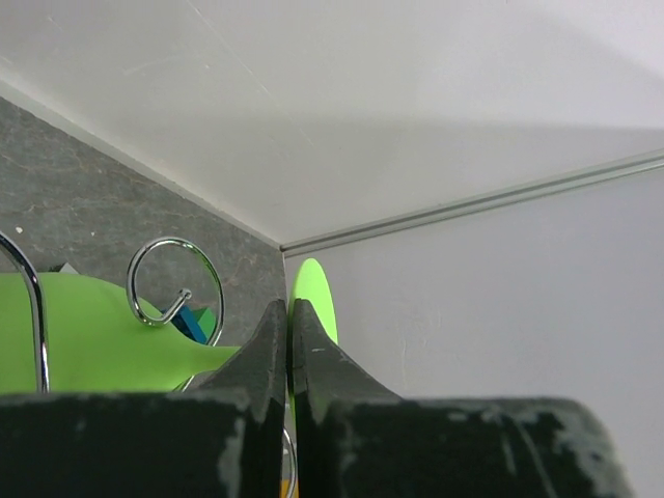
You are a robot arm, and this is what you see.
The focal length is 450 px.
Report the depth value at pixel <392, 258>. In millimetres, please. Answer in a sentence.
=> Measured from the camera, pixel <392, 258> is 1013 mm away.
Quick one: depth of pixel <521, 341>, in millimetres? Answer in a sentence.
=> In this image, the depth of pixel <521, 341> is roughly 869 mm.
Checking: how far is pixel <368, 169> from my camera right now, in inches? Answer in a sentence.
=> The z-distance from the camera to pixel <368, 169> is 31.8 in.
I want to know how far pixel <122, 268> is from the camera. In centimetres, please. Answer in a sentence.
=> The distance from the camera to pixel <122, 268> is 58.9 cm.
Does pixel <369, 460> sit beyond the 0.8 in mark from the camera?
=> Yep.
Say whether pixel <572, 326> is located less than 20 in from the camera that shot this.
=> Nope.
